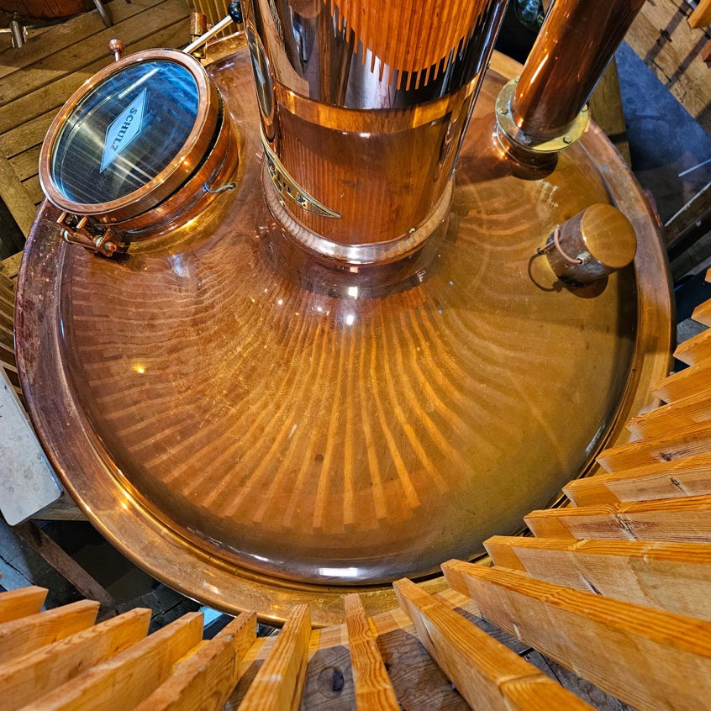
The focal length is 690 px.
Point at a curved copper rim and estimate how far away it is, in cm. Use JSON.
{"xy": [277, 592], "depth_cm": 174.4}
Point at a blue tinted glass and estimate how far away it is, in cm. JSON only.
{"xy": [125, 132], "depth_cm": 180.9}
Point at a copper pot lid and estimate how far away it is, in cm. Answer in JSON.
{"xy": [334, 377], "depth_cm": 170.1}
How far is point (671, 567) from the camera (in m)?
1.02
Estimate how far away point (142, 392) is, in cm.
172.7
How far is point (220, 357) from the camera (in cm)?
171.7
